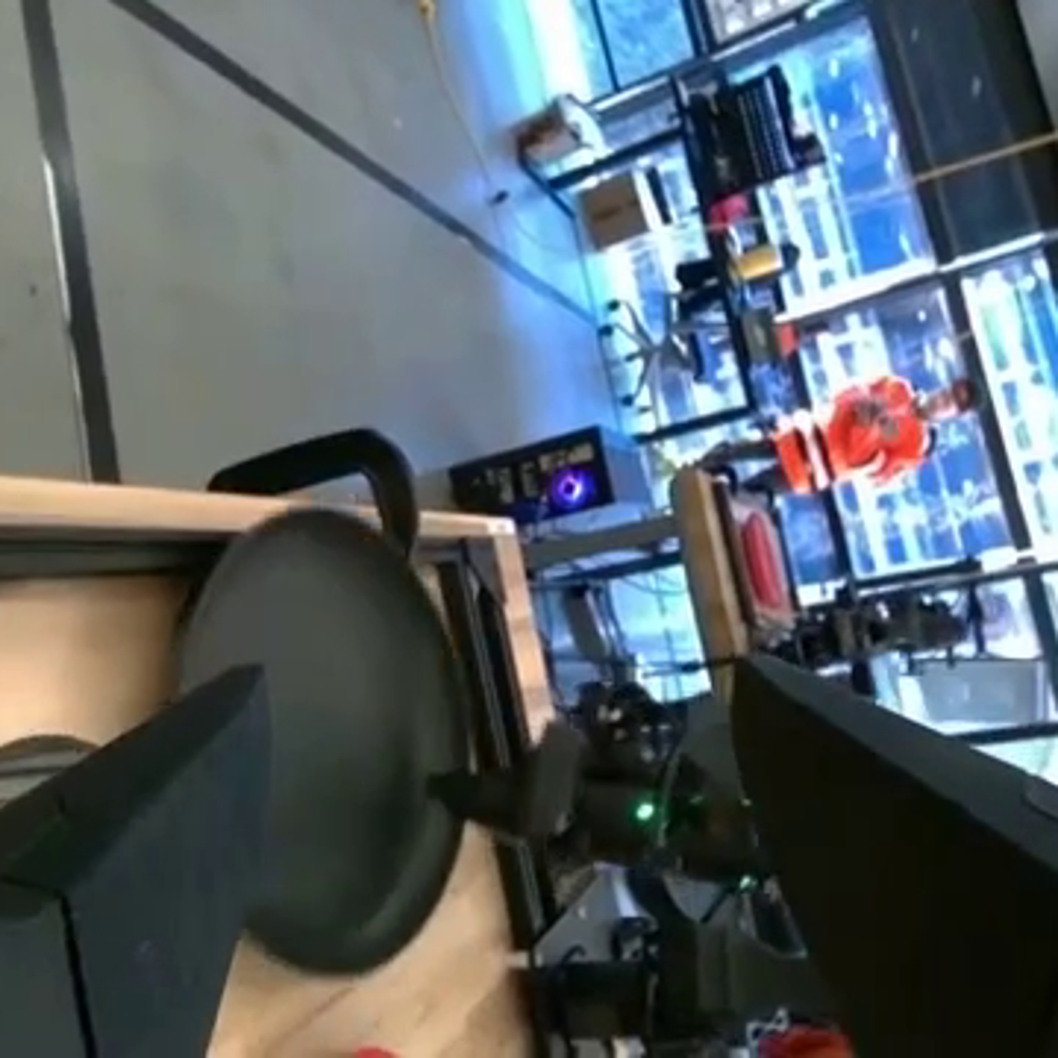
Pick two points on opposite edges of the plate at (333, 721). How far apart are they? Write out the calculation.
True size ≈ 34.0 cm
Edge pixels: (260, 460), (396, 950)
Apparent size = √((396 - 260)² + (950 - 460)²) = 509 px
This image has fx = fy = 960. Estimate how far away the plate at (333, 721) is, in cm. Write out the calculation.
Depth = focal length · true size / apparent size = 960 · 34.0 / 509 = 64.1 cm
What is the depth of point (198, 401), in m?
1.95
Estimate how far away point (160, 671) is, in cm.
47.0
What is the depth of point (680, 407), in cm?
476.8
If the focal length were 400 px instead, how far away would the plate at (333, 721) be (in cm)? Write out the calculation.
Depth = focal length · true size / apparent size = 400 · 34.0 / 509 = 26.7 cm
